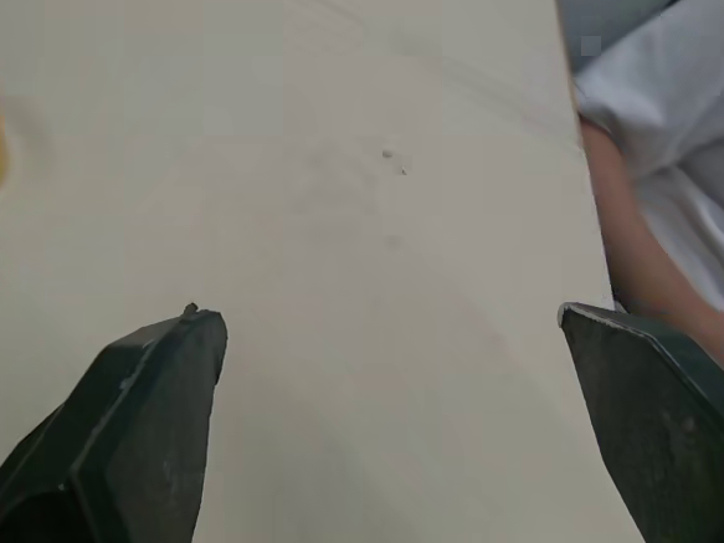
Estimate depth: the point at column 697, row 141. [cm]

48.5 centimetres.

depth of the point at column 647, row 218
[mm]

Approximately 521 millimetres.

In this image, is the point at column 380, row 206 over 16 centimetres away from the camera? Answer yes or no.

Yes

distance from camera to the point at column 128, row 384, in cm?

I'd say 6.3 centimetres.

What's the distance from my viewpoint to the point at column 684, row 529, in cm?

Roughly 6.4 centimetres from the viewpoint.

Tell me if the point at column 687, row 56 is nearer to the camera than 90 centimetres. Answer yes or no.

Yes

